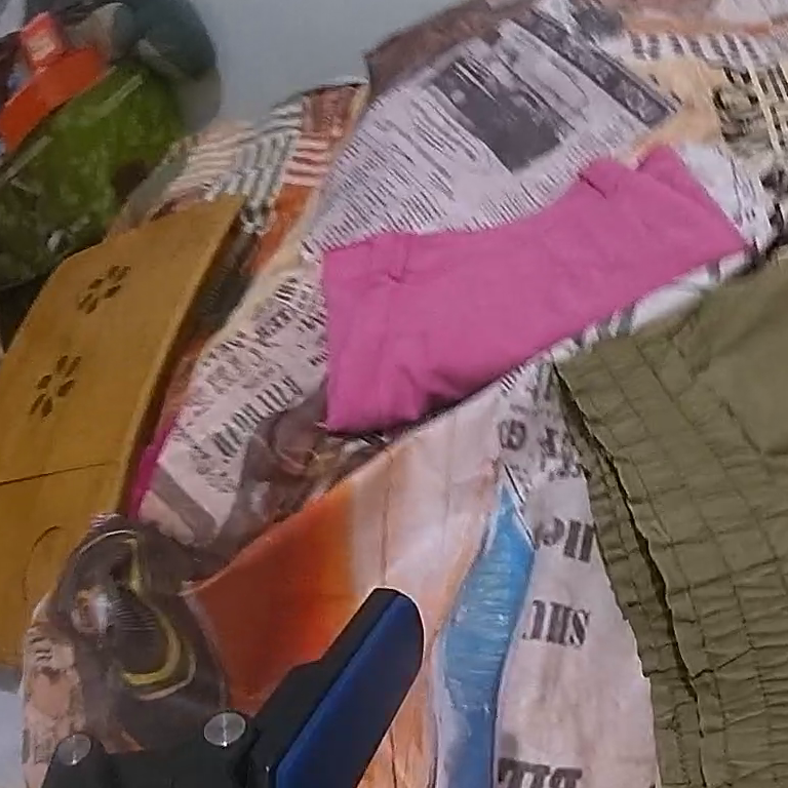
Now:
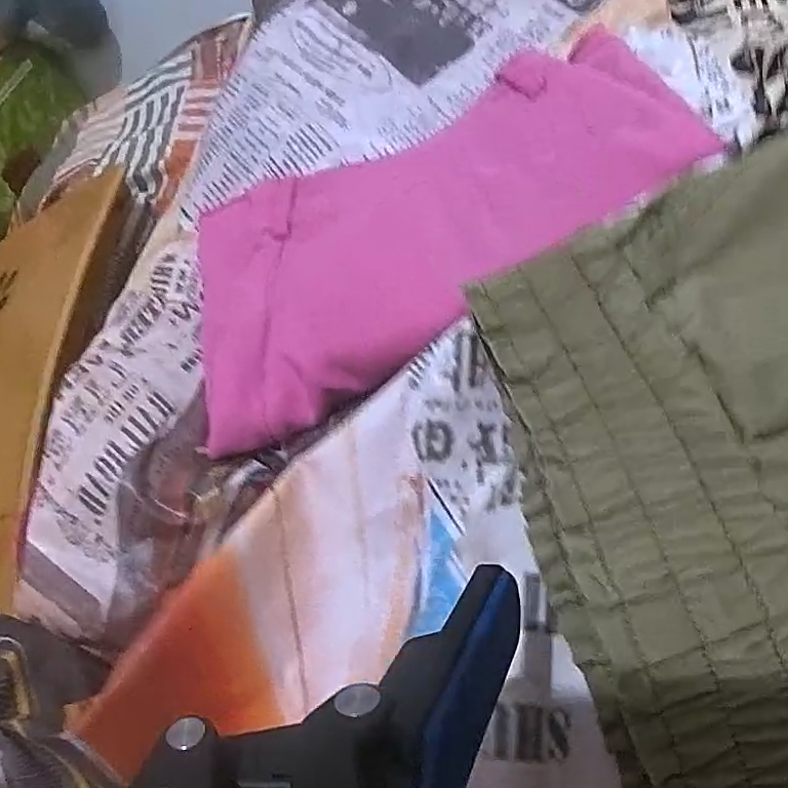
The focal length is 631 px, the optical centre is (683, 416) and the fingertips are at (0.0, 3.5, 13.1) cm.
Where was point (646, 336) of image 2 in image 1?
[689, 393]
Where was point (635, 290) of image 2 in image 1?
[681, 365]
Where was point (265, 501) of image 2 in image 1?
[374, 462]
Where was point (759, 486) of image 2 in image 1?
[771, 478]
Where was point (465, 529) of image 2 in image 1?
[526, 500]
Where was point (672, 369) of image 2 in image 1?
[708, 414]
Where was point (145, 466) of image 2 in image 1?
[274, 427]
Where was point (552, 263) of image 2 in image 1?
[620, 347]
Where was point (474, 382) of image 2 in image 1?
[547, 397]
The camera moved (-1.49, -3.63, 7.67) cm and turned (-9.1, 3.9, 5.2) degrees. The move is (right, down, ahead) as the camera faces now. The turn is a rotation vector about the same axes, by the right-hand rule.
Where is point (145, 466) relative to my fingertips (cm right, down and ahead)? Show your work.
Match in image 1: (274, 427)
Lens distortion: significant, but it mostly cancels in the depth
Without the rotation = (274, 427) rotated by (9.1, -3.9, -5.2) degrees = (206, 366)
Shift in y = 366 - 466 = -100 px
Pixels from centre = 366 - 416 = -50 px
Depth = (focal length * move down - pixels from centre * move ahead) / shift = (631 * (-3.63) - (-50) * 7.67) / (-100) = (-2290.53 - (-383.5)) / (-100) = -1907.03 / (-100) = 19.1 cm
Right of the camera: about -22.5 cm
Down from the camera: about 2.1 cm
Offset = (right, down, depth) - fingertips = (-22.5, 2.1, 19.1) - (0.0, 3.5, 13.1) = (-22.5, -1.4, 6.0) cm
Is that point where the fingertips would close? no
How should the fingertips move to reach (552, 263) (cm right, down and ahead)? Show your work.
Match in image 1: (620, 347)
Lens distortion: too large to triangulate
Depth by eye: about 18.7 cm
Right of the camera: about -4.0 cm
Down from the camera: about -4.7 cm
Offset = (right, down, depth) - fingertips = (-4.0, -4.7, 18.7) - (0.0, 3.5, 13.1) = (-4.0, -8.2, 5.6) cm
Is that point where the fingertips would close? no
